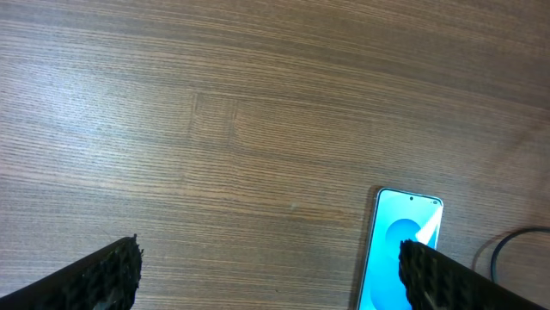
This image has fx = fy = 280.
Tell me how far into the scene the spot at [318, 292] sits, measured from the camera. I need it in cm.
About 26.5 centimetres.

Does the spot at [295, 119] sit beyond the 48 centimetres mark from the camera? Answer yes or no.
No.

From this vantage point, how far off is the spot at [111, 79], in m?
About 0.248 metres.

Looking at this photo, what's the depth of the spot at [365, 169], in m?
About 0.278 metres.

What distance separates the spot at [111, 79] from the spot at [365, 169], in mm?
About 253 millimetres.

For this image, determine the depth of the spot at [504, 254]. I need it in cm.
About 29.6 centimetres.

